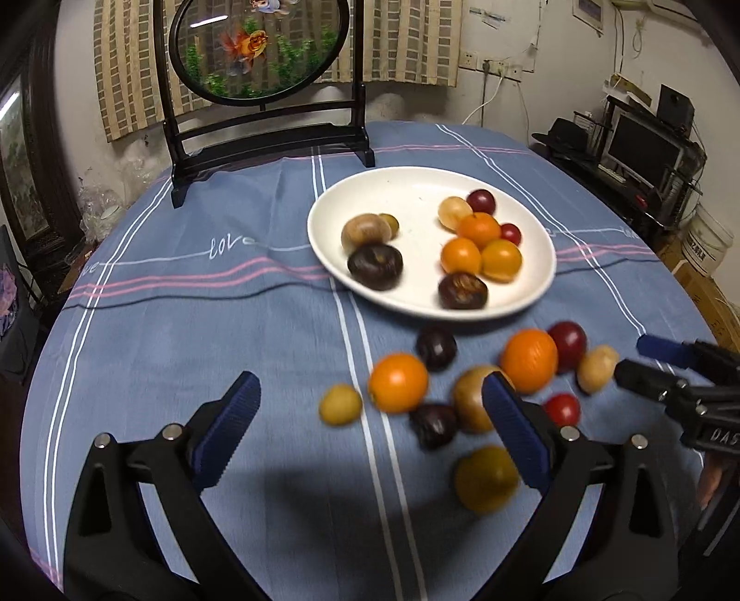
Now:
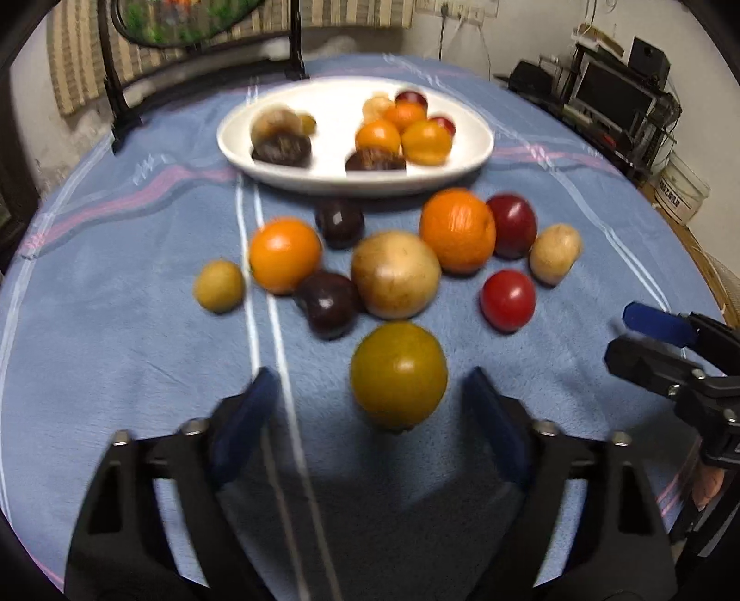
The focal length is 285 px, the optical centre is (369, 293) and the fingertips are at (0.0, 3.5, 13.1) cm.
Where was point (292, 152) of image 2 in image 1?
[387, 268]
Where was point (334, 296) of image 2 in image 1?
[443, 423]
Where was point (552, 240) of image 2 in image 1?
[597, 363]
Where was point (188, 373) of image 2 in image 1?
[313, 474]
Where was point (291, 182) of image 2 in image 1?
[393, 307]
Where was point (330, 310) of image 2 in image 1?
[442, 435]
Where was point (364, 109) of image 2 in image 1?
[440, 210]
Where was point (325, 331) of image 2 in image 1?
[433, 447]
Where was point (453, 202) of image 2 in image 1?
[530, 342]
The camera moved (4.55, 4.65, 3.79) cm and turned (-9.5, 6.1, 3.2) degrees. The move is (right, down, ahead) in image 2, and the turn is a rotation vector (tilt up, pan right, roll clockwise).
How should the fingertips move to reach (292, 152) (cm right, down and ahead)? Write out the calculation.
Same point in image 1: (387, 268)
Lens distortion: too large to triangulate
Estimated depth ≈ 18.6 cm
Right of the camera ≈ -5.7 cm
Down from the camera ≈ -10.3 cm
Offset = (right, down, depth) - fingertips = (-5.7, -10.3, 18.6) - (0.0, 3.5, 13.1) = (-5.7, -13.8, 5.5) cm
Between the fingers? no
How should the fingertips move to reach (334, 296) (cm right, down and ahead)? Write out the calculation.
Same point in image 1: (443, 423)
Lens distortion: too large to triangulate
Estimated depth ≈ 12.3 cm
Right of the camera = (x - centre x) * depth / focal length = (334 - 369) * 12.3 / 285 = -1.5 cm
Down from the camera = (y - centre y) * depth / focal length = (296 - 293) * 12.3 / 285 = 0.1 cm
Offset = (right, down, depth) - fingertips = (-1.5, 0.1, 12.3) - (0.0, 3.5, 13.1) = (-1.5, -3.4, -0.8) cm
Between the fingers? no
